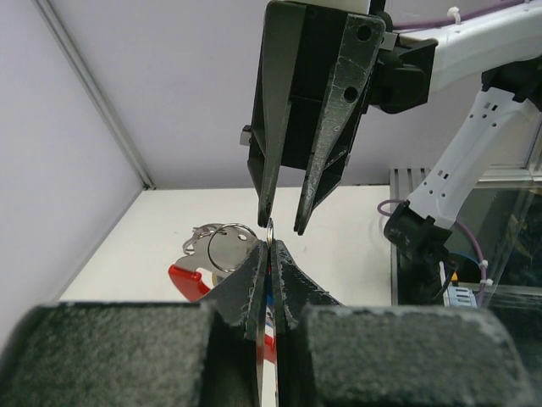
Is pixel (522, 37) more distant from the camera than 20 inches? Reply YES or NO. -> NO.
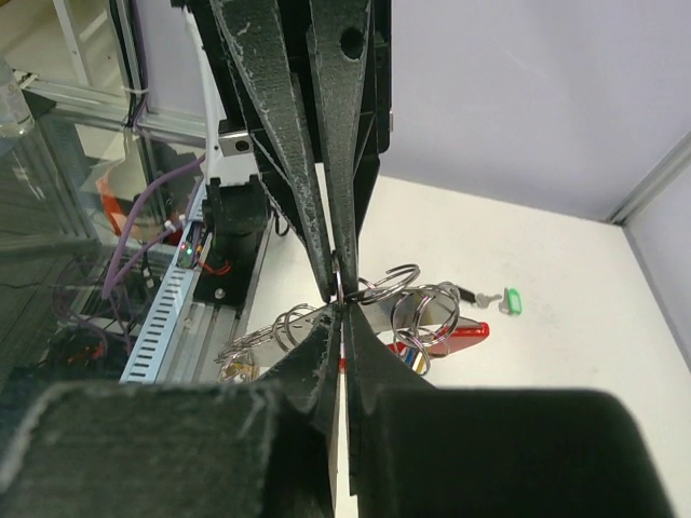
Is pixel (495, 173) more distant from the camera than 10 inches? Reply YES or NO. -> YES.
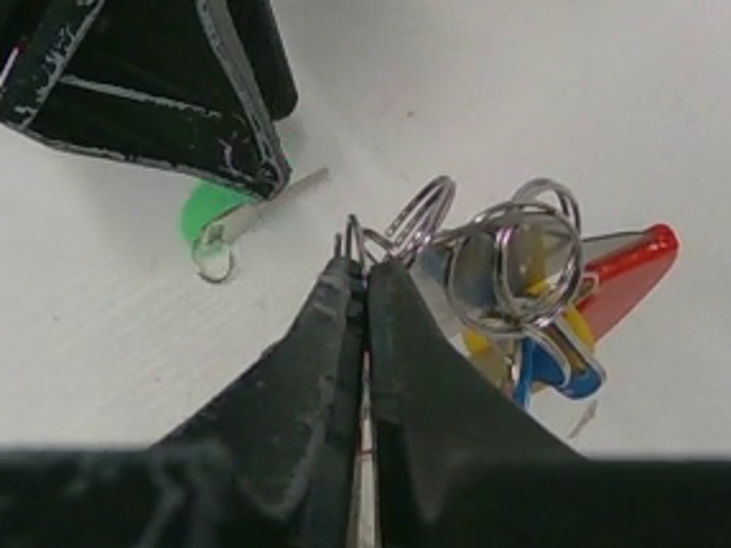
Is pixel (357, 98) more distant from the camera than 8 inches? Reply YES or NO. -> YES.
